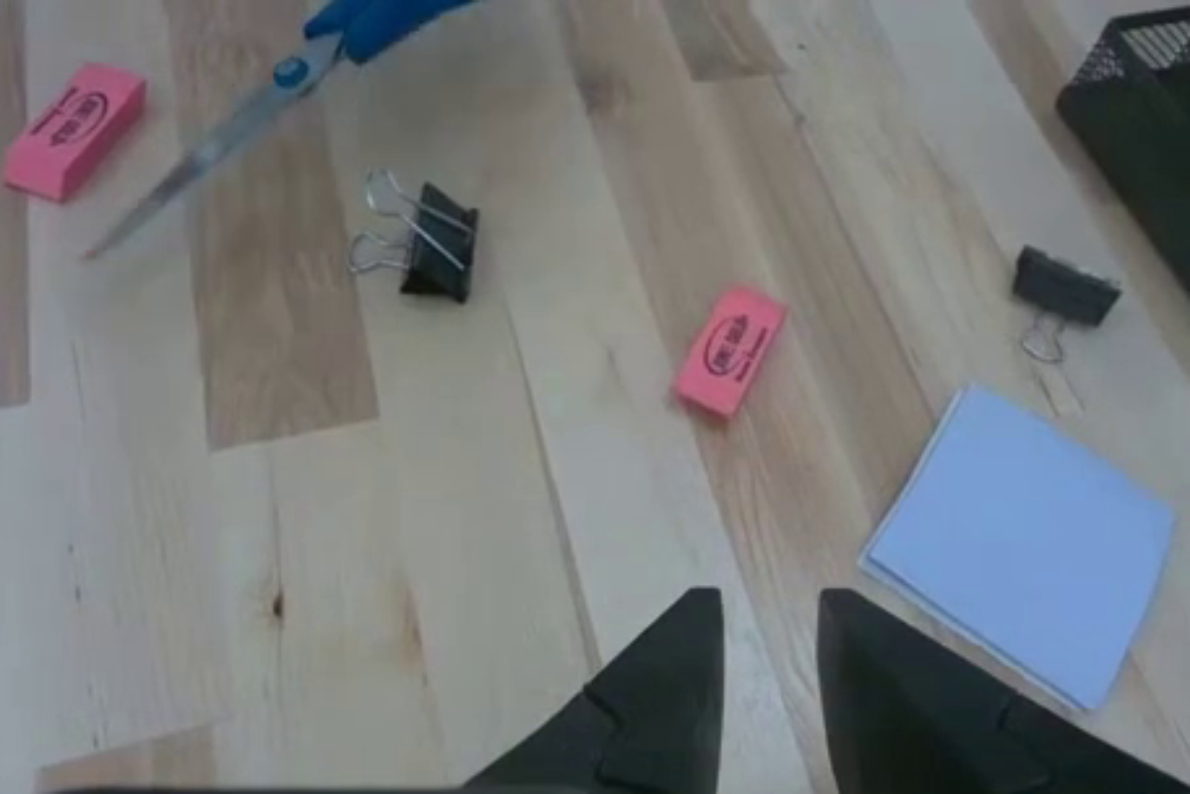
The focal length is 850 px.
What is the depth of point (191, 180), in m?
0.267
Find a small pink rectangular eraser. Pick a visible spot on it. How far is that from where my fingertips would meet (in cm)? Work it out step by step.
Where the fingertips would meet: at (774, 616), depth ≈ 10.9 cm
Small pink rectangular eraser: at (76, 131), depth ≈ 26.2 cm
Ahead = object depth - fingertip depth = 26.2 - 10.9 = 15.3 cm
Right of the fingertips ≈ -20.2 cm
Down from the fingertips ≈ -12.4 cm
Straight-line distance = √(ahead² + right² + down²) = √(15.3² + (-20.2)² + (-12.4)²) = 28.2 cm
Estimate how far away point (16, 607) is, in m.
0.210
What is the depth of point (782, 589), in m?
0.239
